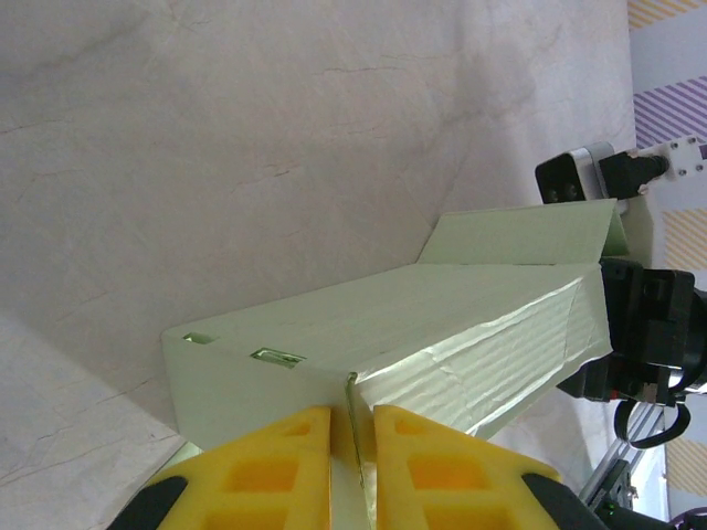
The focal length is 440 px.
How much lateral travel brings the tool tip in line with the paper box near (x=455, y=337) (millimetres)?
Answer:
Probably 27 millimeters to the right.
Teleop check: in the wrist view, should I jog up or down to line up with the paper box, and how far (millimetres)?
Answer:
8 millimeters up.
